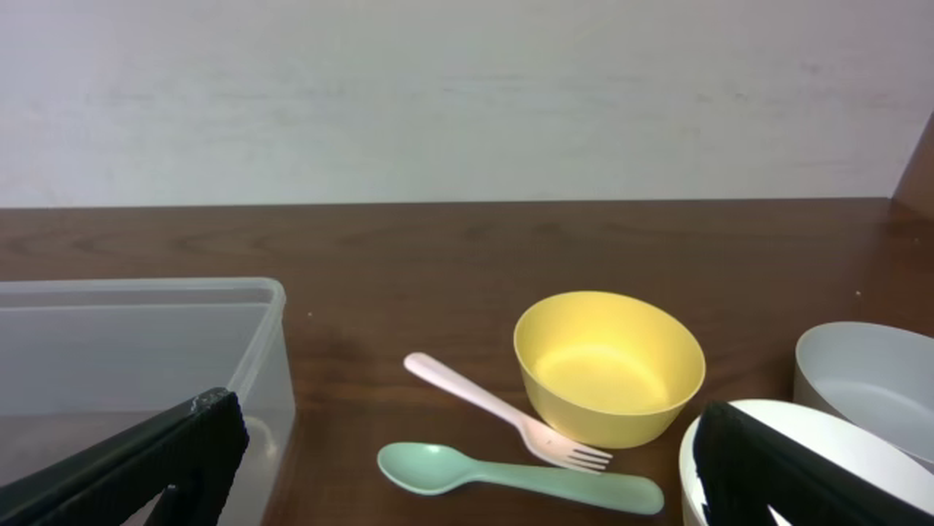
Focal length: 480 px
Input: Want the white bowl located at (825, 433) farther from the image centre? Push it from which side, right or left?
Output: left
Input: Which way should the container located at (610, 357) slide to get farther from the centre of the photo, left or right?
Output: right
Input: If someone looks at a mirrored copy of this photo, which side, left or right, should they search for the container located at (610, 357)?
Output: left
